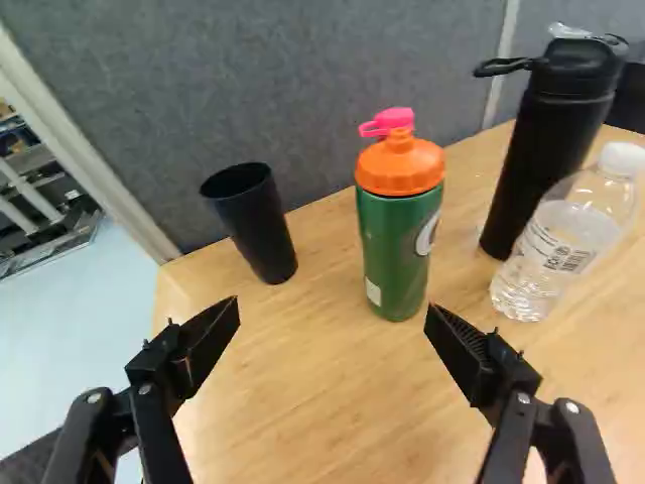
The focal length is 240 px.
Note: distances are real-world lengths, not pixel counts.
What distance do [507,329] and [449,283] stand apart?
0.085m

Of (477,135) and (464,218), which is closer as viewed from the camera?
(464,218)

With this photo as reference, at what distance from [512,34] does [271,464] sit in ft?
3.009

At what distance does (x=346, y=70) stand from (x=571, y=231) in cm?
44.3

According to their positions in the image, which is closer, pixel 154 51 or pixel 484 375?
pixel 484 375

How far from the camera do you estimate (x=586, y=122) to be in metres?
0.212

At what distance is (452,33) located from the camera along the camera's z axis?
48.6 centimetres

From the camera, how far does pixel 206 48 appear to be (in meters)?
0.344

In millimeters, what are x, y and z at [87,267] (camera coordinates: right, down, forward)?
(-1828, 118, 1752)

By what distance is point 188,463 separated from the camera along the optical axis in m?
0.242

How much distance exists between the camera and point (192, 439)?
0.257 metres

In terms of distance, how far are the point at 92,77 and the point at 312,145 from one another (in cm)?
34.2

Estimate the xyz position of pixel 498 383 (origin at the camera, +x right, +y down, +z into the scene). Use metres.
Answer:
(0.078, 0.061, 0.110)

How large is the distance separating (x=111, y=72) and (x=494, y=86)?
2.644 ft

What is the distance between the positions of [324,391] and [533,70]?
0.394 m

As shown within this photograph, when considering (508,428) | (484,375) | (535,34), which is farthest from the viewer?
(535,34)

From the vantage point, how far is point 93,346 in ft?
4.108

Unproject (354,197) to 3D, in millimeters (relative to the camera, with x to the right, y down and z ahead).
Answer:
(51, -122, 533)

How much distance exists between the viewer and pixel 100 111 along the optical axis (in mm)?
331

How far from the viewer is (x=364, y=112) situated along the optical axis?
0.507 meters

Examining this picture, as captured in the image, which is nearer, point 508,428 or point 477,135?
point 508,428

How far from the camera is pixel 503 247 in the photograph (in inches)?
13.23

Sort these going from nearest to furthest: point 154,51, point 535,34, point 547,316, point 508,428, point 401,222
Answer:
point 508,428, point 401,222, point 547,316, point 154,51, point 535,34
